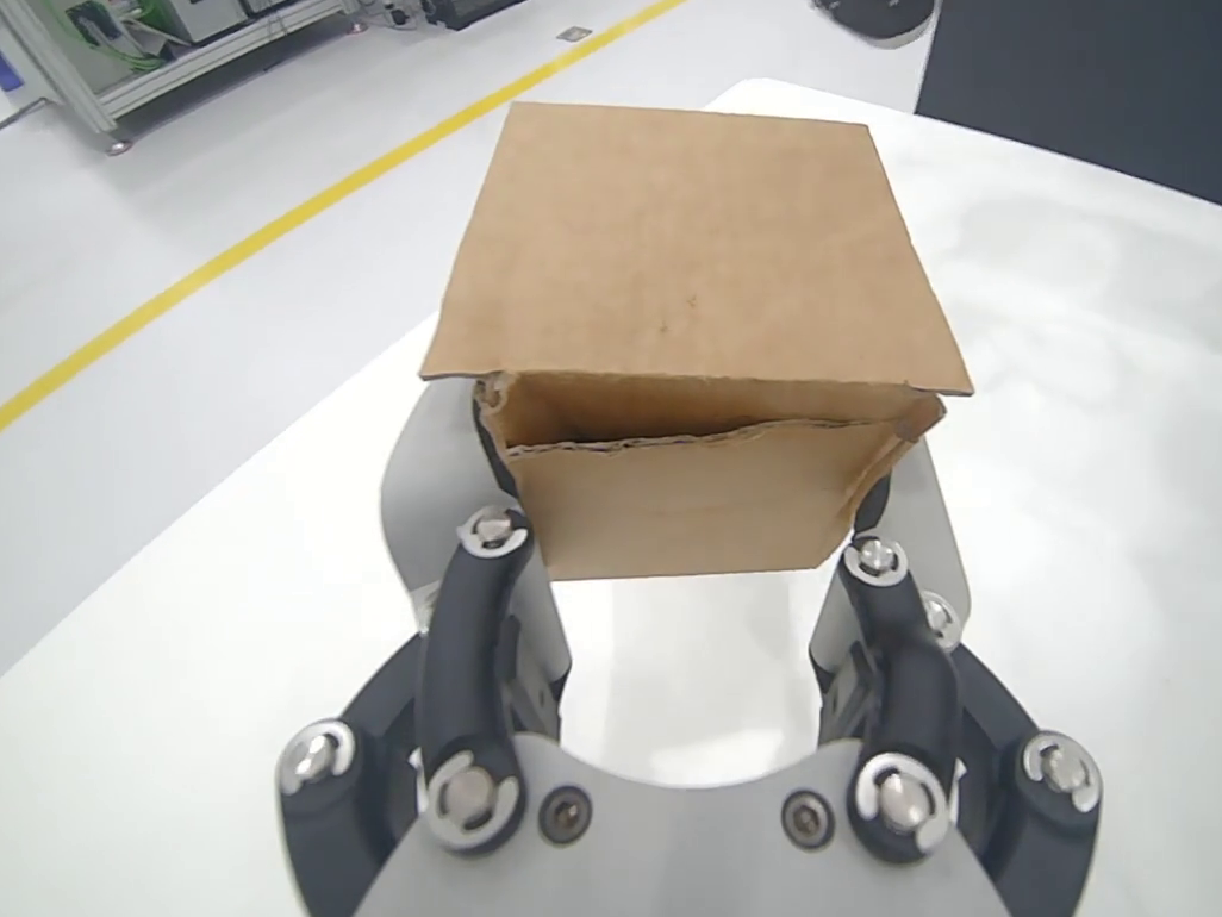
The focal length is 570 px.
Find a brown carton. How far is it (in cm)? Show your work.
Position in the image: (697, 318)
Edges: (434, 336), (961, 359)
Span in pixels = √((961 − 434)² + (359 − 336)²) = 528 px
Real span ≈ 8.7 cm
Distance = focal length × real span ÷ span in pixels = 570 × 8.7 ÷ 528 = 9.4 cm
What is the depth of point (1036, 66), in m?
0.89
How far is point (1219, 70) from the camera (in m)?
0.74
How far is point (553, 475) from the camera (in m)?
0.10
